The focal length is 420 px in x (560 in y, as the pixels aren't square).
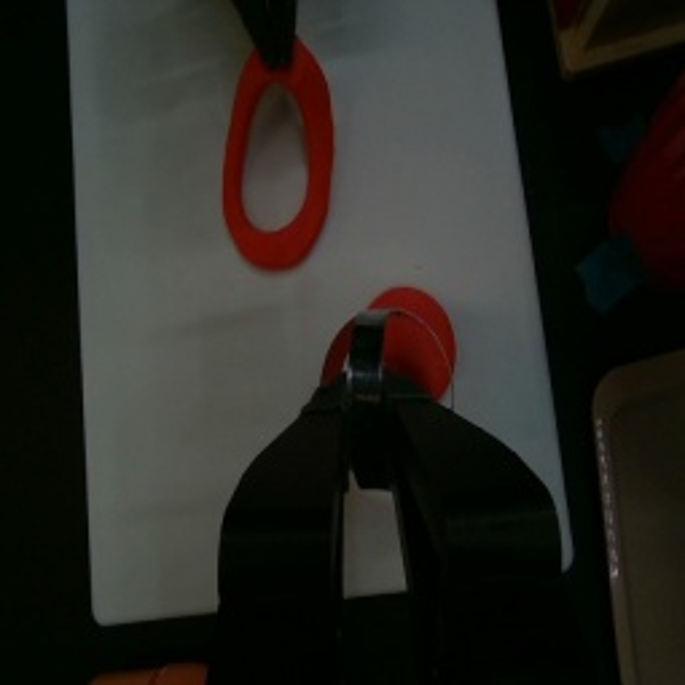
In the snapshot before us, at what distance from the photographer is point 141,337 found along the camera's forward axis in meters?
0.236

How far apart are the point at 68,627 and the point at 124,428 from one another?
0.287 ft

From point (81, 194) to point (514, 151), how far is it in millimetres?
247

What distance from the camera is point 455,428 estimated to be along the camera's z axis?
98 mm

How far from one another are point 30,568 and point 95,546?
41 millimetres

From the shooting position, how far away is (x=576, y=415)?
0.206 meters

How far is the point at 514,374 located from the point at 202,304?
16.8 cm

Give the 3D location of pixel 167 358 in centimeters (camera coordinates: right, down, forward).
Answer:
(-9.7, 0.7, 23.4)

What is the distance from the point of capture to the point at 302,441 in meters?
0.097

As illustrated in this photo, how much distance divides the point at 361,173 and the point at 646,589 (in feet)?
0.681

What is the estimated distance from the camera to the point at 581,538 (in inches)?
7.96

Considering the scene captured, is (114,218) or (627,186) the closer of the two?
(627,186)

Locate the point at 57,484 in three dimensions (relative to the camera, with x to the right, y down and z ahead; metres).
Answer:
(-0.162, 0.061, 0.237)

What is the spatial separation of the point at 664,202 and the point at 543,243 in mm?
55

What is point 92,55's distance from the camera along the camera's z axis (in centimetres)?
25.3

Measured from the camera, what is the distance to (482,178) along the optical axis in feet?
0.720

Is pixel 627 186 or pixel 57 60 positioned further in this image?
pixel 57 60

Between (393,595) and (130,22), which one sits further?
(130,22)

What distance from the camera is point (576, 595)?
0.200 m

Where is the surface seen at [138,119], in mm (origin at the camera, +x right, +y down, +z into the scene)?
(-121, -99, 246)

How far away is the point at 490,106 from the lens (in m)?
0.222
